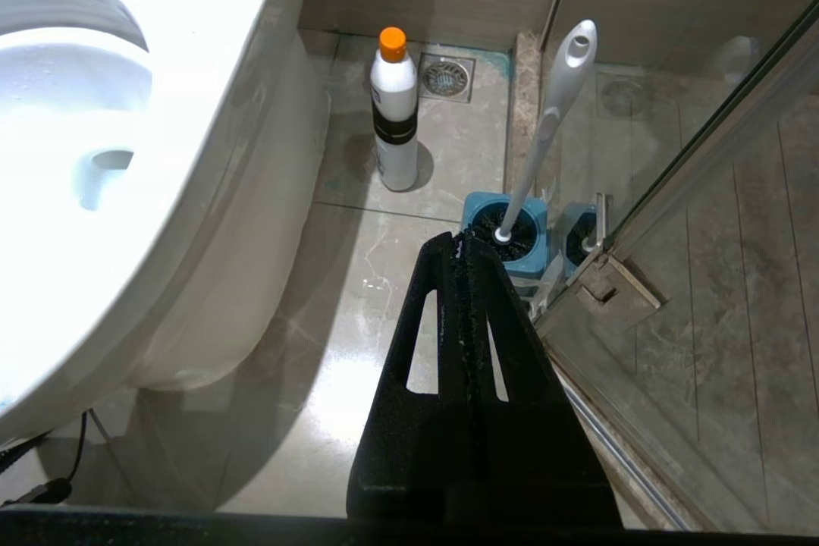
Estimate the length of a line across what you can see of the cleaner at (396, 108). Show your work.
Real size ≈ 6.0 cm
Opposite edges: (373, 109), (417, 108)
Size in the image = √((417 − 373)² + (109 − 108)²) = 44 px
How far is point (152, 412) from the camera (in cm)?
69.6
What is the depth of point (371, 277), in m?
0.758
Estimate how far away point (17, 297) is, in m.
0.474
